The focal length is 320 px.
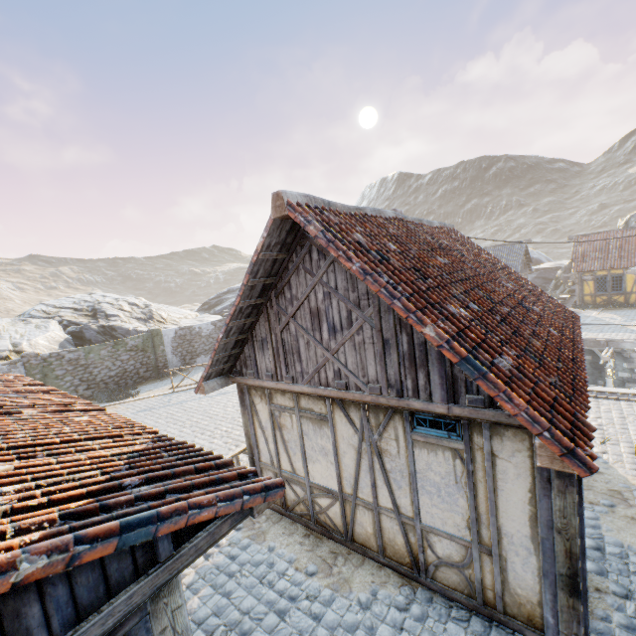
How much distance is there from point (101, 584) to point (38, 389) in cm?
758

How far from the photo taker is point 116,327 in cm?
2205

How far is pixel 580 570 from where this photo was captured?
377 centimetres

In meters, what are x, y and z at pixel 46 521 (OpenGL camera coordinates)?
(-1.63, -1.22, -1.90)

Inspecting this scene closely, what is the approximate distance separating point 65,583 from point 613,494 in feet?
28.4

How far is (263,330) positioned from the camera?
5.85 m

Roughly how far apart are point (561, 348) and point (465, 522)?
3.07 meters

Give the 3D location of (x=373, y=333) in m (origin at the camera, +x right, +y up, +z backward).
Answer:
(0.77, -0.22, -4.45)

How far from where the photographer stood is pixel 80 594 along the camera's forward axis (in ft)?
5.85

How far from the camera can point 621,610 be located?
13.9 feet

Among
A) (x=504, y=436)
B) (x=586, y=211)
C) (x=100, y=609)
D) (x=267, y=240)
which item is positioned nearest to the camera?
(x=100, y=609)

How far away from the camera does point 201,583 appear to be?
545 cm

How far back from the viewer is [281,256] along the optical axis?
5020 mm

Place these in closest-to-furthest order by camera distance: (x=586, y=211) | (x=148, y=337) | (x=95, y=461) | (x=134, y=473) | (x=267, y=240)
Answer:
1. (x=134, y=473)
2. (x=95, y=461)
3. (x=267, y=240)
4. (x=148, y=337)
5. (x=586, y=211)

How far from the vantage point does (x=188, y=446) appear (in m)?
3.74

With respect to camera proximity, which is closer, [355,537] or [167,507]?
[167,507]

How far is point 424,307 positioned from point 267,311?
294 cm

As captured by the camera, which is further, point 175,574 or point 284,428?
point 284,428

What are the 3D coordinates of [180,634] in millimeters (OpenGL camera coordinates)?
(-981, -2257, -2268)

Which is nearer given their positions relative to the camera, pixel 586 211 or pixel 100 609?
pixel 100 609

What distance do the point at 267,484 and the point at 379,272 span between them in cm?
249

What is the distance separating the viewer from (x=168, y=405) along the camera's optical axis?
1503 centimetres

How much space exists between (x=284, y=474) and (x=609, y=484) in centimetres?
662
